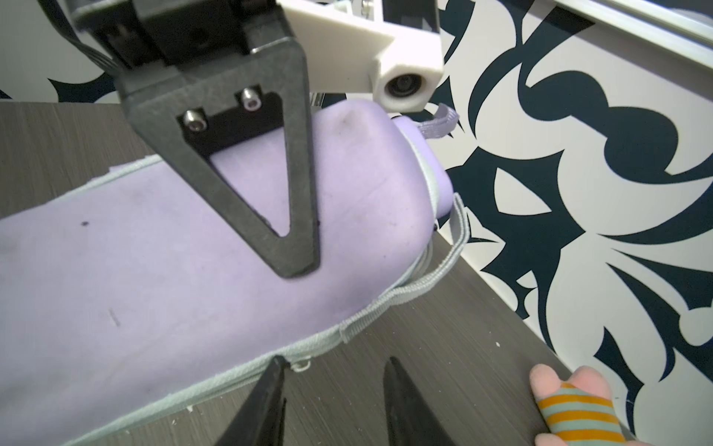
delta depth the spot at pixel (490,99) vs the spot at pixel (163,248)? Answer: 37.8 centimetres
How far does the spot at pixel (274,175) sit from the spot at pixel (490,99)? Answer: 52.7 centimetres
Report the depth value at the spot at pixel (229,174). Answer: 10.3 centimetres
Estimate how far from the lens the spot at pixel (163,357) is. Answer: 9.0 centimetres
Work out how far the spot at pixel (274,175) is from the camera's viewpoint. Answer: 10.4 centimetres
